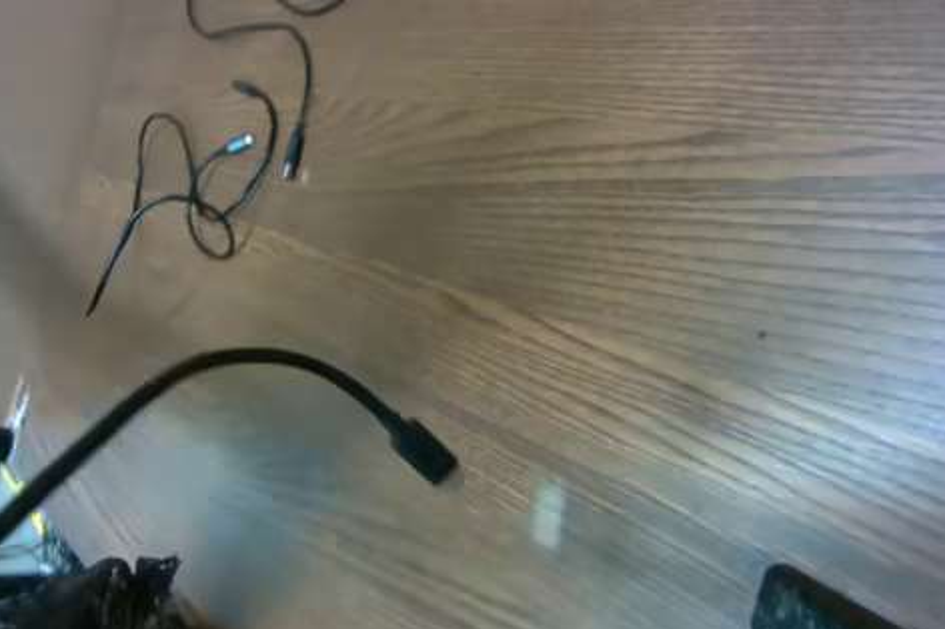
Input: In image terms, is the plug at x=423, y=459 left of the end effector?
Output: Yes.
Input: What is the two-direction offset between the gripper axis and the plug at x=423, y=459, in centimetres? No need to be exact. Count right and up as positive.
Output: -3, -17
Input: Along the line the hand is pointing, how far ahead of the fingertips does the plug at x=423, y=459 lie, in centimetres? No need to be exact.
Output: 30
